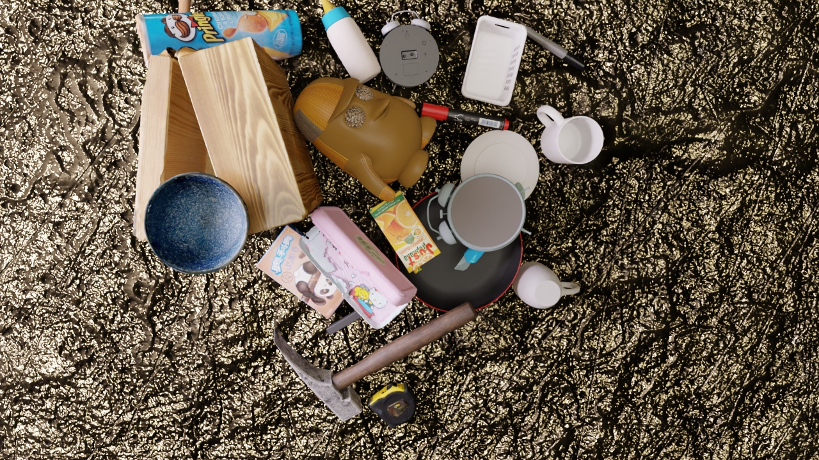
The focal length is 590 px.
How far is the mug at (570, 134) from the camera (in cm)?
94.8
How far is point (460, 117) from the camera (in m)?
0.960
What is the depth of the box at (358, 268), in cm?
92.0
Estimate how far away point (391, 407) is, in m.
0.997
